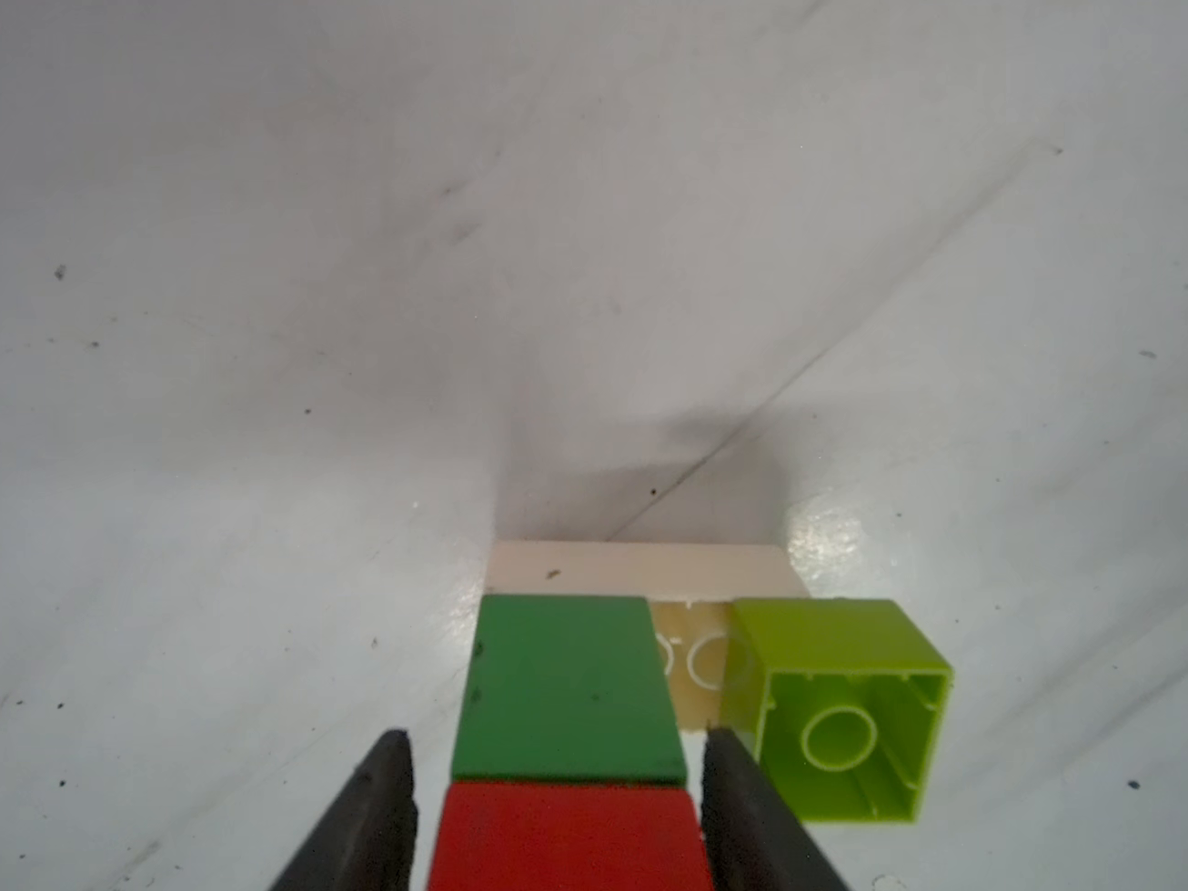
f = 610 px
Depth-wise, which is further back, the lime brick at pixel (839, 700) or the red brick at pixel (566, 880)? Probably the lime brick.
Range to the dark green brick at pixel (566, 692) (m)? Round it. 0.09 m or so.
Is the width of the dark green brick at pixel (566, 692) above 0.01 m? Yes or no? yes
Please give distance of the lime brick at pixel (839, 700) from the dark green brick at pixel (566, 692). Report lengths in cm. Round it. Approximately 5 cm.
